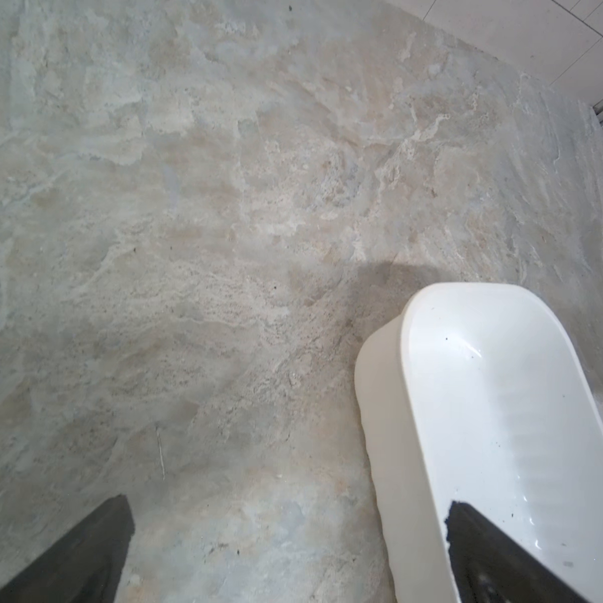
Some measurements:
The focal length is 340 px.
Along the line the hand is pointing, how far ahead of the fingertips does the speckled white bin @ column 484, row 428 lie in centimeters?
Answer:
14.1
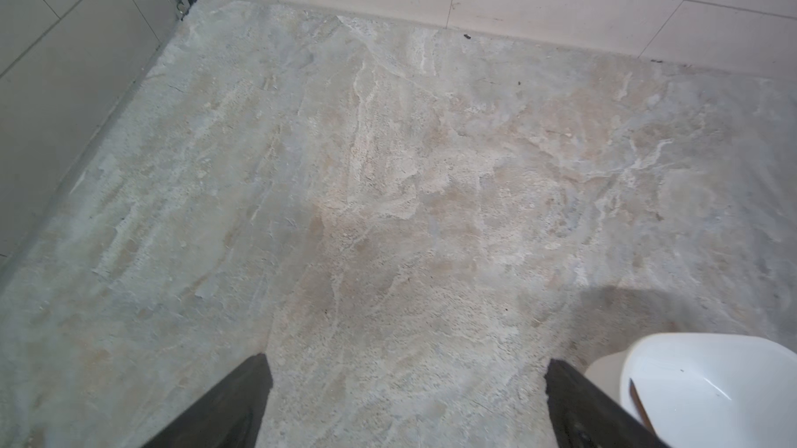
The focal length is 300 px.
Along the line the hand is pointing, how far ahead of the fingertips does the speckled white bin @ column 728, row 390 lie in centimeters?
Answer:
8.4
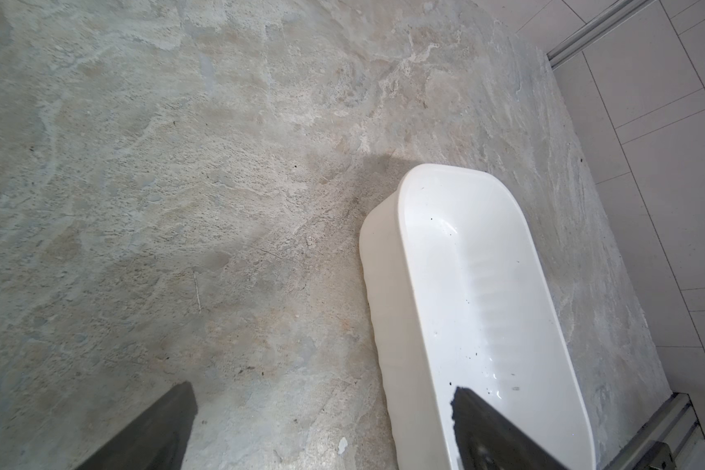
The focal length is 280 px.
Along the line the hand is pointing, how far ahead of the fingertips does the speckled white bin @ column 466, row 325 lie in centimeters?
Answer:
14.5
